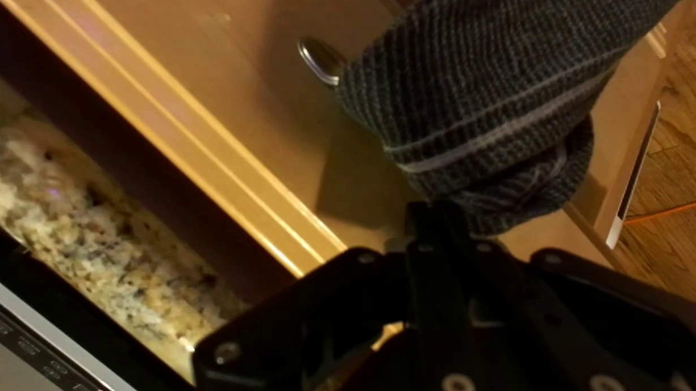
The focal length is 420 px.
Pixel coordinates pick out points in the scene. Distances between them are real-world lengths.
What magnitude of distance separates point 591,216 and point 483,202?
204 mm

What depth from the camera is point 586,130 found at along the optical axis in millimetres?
180

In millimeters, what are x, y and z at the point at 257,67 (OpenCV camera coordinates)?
(-36, -51, 167)

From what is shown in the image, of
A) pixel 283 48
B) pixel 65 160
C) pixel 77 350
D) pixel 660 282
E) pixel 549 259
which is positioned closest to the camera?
pixel 549 259

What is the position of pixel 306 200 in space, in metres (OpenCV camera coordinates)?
(-0.016, 0.002, 0.161)

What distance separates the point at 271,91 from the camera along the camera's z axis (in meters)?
0.166

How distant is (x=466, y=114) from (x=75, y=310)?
289 millimetres

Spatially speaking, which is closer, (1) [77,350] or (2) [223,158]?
(2) [223,158]

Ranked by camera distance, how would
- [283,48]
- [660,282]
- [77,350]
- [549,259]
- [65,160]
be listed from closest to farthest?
[549,259]
[65,160]
[283,48]
[77,350]
[660,282]

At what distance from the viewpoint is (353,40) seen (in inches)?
7.59

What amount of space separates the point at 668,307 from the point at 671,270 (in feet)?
4.410

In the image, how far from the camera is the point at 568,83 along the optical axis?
0.547 feet

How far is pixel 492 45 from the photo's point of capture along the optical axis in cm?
16.3

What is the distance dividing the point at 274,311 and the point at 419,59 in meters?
0.103

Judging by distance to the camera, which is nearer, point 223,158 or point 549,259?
point 549,259

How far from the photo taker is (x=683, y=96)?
0.832 meters

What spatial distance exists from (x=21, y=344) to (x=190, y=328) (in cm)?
22.3

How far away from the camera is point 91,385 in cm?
29.4

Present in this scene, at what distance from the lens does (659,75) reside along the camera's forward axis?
431 millimetres

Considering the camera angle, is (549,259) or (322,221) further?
(322,221)

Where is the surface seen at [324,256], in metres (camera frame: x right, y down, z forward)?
(-0.009, 0.024, 0.163)

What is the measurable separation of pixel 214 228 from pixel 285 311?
8.0cm

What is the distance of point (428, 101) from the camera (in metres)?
0.152
